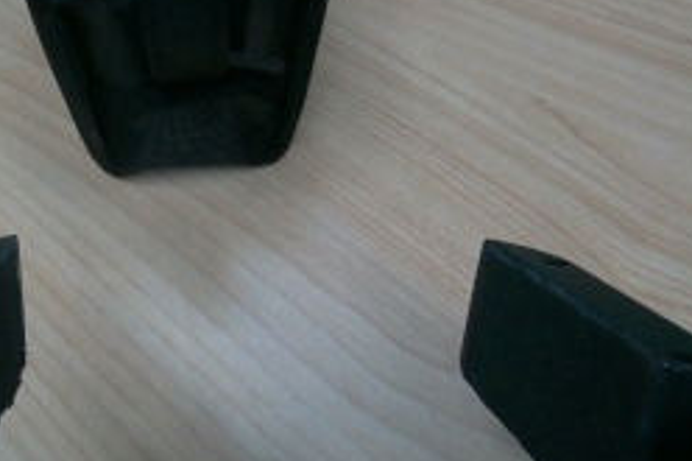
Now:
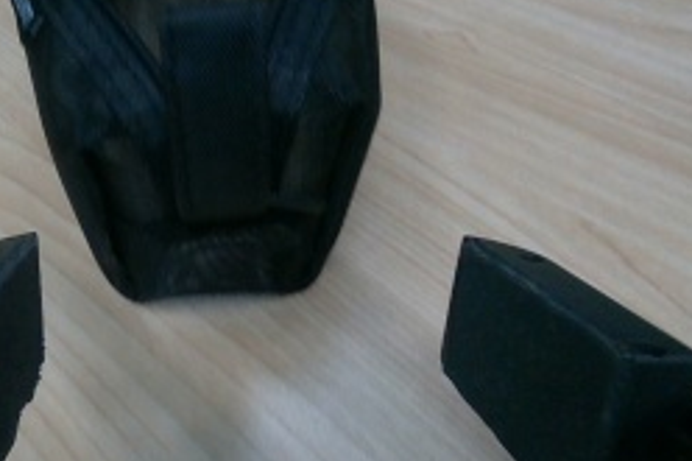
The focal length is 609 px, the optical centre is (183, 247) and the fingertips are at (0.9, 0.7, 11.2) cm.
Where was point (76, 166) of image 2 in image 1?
[54, 26]
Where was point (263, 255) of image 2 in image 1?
[232, 124]
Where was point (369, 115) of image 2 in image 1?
out of view
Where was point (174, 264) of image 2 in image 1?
[151, 134]
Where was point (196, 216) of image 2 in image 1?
[167, 78]
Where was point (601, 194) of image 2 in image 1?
[554, 74]
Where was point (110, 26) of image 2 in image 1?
out of view
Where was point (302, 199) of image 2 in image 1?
[264, 60]
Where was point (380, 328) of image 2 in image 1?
[344, 192]
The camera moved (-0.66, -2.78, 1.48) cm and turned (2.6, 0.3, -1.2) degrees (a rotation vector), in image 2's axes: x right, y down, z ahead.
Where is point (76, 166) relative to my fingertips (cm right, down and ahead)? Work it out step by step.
Same point in image 1: (54, 26)
Lens distortion: small
Without the rotation = (54, 26) rotated by (-2.6, -0.3, 1.2) degrees = (57, 54)
Parallax in y = 54 − 166 = -112 px
Pixels from centre = 54 − 247 = -193 px
Depth = (focal length × move down − pixels from centre × move ahead) / parallax = (609 × (-2.78) − (-193) × 1.48) / (-112) = (-1693.02 − (-285.64)) / (-112) = -1407.38 / (-112) = 12.6 cm
Right of the camera = (x − centre x) × depth / focal length = (76 − 183) × 12.6 / 609 = -2.2 cm
Down from the camera = (y − centre y) × depth / focal length = (166 − 247) × 12.6 / 609 = -1.7 cm
Offset = (right, down, depth) − fingertips = (-2.2, -1.7, 12.6) − (0.9, 0.7, 11.2) = (-3.1, -2.4, 1.4) cm
If I closed now, would that point be between the fingertips? no
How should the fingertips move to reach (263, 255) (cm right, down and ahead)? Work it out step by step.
Same point in image 1: (232, 124)
Lens distortion: small
Without the rotation = (232, 124) rotated by (-2.6, -0.3, 1.2) degrees = (231, 154)
Parallax in y = 154 − 255 = -101 px
Pixels from centre = 154 − 247 = -93 px
Depth = (focal length × move down − pixels from centre × move ahead) / parallax = (609 × (-2.78) − (-93) × 1.48) / (-101) = (-1693.02 − (-137.64)) / (-101) = -1555.38 / (-101) = 15.4 cm
Right of the camera = (x − centre x) × depth / focal length = (263 − 183) × 15.4 / 609 = 2.0 cm
Down from the camera = (y − centre y) × depth / focal length = (255 − 247) × 15.4 / 609 = 0.2 cm
Offset = (right, down, depth) − fingertips = (2.0, 0.2, 15.4) − (0.9, 0.7, 11.2) = (1.1, -0.5, 4.2) cm
If I closed now, would that point be between the fingertips? no
